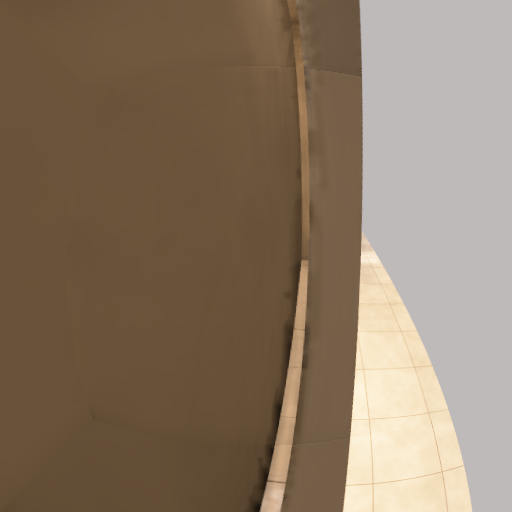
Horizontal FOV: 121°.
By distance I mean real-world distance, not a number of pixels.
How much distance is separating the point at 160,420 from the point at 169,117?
153 millimetres

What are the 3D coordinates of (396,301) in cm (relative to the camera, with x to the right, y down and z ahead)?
(109.5, 35.5, 164.5)

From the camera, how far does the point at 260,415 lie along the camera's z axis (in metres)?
0.39

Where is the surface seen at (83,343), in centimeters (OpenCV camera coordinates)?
(-5.5, 2.8, 6.0)

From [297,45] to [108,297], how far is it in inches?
98.97

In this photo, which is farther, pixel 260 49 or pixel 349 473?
pixel 349 473

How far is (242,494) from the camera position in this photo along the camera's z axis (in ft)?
0.87

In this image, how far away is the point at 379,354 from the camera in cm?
119.6

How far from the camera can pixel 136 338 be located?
0.287 feet

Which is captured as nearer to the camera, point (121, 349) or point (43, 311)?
point (43, 311)

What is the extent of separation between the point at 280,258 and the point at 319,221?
48.6cm

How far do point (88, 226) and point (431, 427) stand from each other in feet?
4.34

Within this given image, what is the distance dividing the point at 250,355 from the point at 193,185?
23.6 cm

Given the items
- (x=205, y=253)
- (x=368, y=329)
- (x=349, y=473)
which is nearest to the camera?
(x=205, y=253)

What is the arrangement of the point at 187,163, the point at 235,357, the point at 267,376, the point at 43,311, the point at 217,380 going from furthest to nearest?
the point at 267,376, the point at 235,357, the point at 217,380, the point at 187,163, the point at 43,311

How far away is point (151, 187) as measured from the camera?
3.76 inches

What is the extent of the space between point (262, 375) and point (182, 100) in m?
0.41

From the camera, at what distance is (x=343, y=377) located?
0.02m

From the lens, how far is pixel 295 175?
1147mm

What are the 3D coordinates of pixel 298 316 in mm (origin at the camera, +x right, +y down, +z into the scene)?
(293, 417, 1614)

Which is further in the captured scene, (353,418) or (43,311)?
(353,418)

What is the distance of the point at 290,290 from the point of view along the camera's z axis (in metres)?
0.98

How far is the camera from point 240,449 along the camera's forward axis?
0.25 metres
